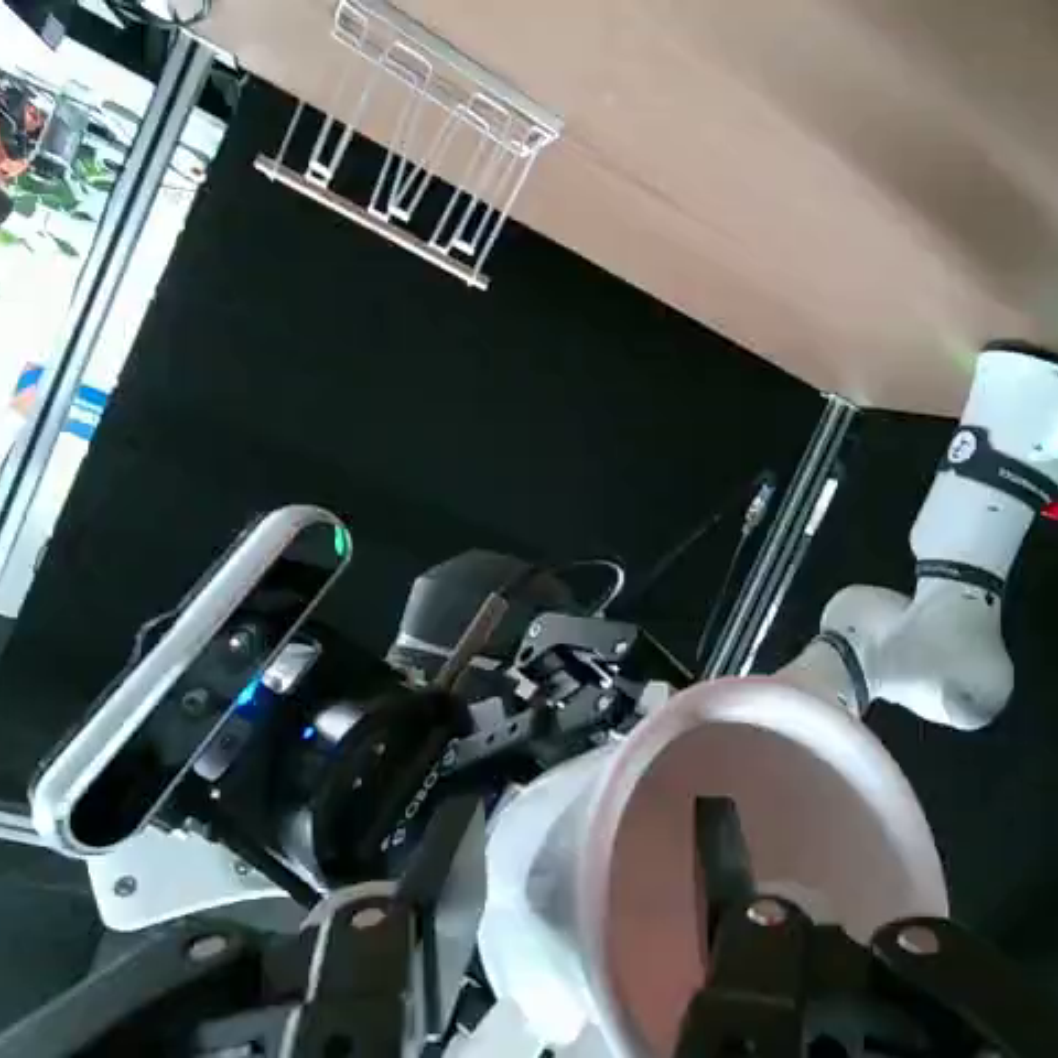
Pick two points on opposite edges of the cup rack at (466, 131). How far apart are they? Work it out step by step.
Actual size ≈ 28.2 cm
Edges: (330, 92), (519, 193)
Size in pixels = sqrt((519 - 330)^2 + (193 - 92)^2) = 214 px
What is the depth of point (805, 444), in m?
1.62
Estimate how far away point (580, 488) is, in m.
1.52
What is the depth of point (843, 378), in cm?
141.8
